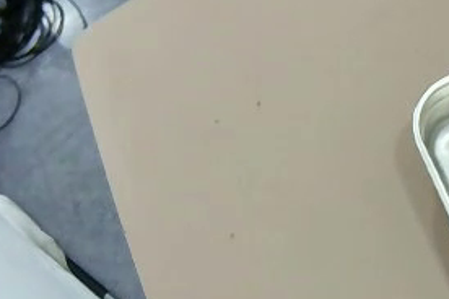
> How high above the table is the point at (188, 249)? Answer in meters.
~0.00 metres
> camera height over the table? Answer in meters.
~0.37 metres
